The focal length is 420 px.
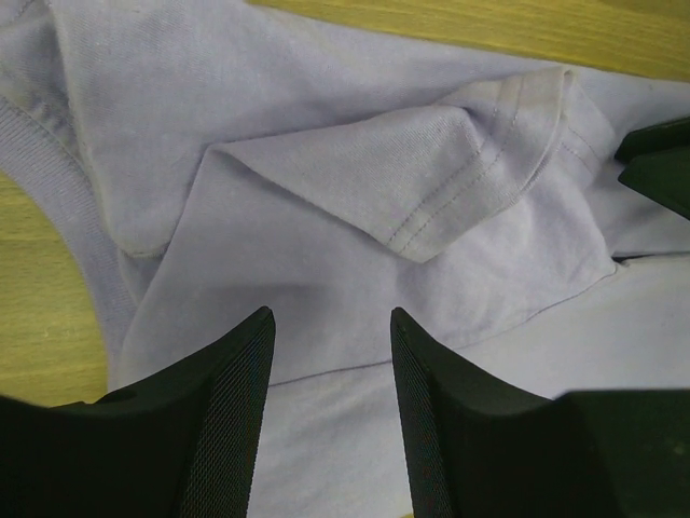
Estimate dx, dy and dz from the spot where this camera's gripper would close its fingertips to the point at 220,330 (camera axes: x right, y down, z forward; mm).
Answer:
(-43, 7, 14)

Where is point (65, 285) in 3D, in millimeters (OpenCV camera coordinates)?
(-100, 8, 148)

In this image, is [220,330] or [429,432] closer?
[429,432]

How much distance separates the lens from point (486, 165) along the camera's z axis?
0.461 feet

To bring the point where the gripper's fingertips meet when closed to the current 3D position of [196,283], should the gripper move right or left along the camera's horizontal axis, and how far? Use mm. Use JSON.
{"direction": "left", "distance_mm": 49}

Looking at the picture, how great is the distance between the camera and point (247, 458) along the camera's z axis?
0.110m

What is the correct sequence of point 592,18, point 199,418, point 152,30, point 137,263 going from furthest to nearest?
1. point 592,18
2. point 137,263
3. point 152,30
4. point 199,418

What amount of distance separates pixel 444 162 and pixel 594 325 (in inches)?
6.33

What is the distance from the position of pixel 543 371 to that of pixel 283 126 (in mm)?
195

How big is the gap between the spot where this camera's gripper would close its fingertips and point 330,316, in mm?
36

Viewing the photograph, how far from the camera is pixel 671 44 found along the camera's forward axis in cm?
21.2

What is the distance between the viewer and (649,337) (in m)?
0.265

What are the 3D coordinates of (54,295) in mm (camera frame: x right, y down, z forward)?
(-104, 11, 148)

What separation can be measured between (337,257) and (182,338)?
0.068 m

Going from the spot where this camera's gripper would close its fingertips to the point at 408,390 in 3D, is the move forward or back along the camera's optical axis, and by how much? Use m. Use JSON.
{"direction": "back", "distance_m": 0.043}

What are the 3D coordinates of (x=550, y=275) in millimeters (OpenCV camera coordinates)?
(100, 6, 208)

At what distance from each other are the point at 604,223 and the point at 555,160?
5.8 centimetres

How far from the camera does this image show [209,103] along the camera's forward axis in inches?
5.50

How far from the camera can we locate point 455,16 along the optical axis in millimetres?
170

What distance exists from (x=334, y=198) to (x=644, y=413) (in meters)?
0.125

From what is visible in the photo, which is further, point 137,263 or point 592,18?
point 592,18

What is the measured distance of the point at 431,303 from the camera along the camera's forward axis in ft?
0.639

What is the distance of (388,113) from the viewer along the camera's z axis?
141 millimetres

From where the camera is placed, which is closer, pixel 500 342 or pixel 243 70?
pixel 243 70

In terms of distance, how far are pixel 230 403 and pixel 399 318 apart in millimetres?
59

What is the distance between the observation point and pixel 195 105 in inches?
5.42

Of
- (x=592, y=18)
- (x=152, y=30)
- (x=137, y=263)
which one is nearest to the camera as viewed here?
(x=152, y=30)
